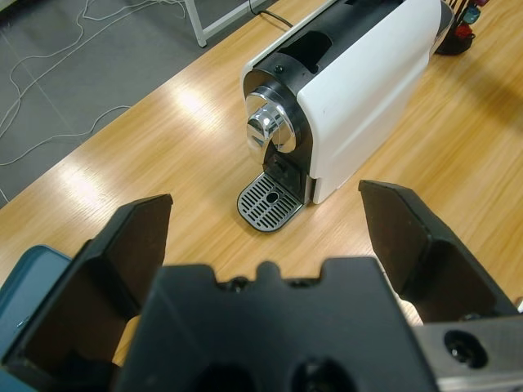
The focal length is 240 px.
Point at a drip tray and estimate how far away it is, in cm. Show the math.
Pixel: (265, 204)
Edge pixels: (248, 186), (285, 223)
Size in pixels = √((285 - 248)² + (223 - 186)²) = 52 px
True size ≈ 8.2 cm
Distance = focal length · true size / size in pixels = 240 · 8.2 / 52 = 37.8 cm
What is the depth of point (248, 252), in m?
0.362
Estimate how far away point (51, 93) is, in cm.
172.9
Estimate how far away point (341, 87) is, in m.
0.196
